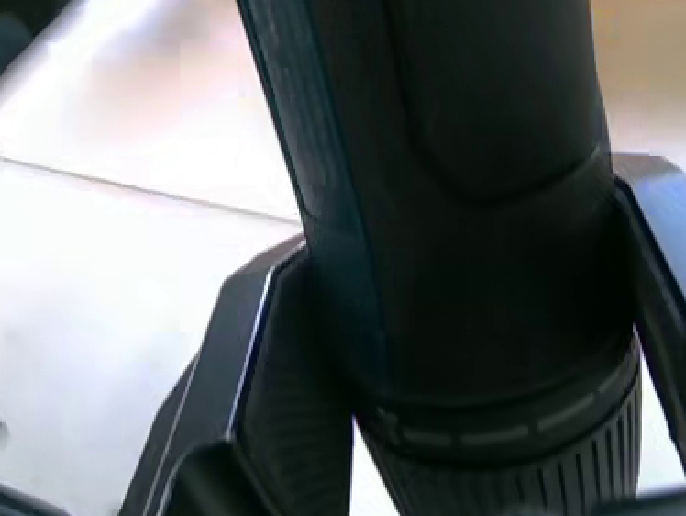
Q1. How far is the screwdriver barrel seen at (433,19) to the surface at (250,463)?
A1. 1.6 inches.

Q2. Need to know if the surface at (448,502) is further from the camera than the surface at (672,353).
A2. Yes.

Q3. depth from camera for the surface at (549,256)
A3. 2.7 inches.

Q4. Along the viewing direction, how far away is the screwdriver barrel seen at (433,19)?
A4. 2.3 inches.

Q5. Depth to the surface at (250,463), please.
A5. 2.5 inches.

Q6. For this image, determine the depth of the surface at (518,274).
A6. 2.7 inches.

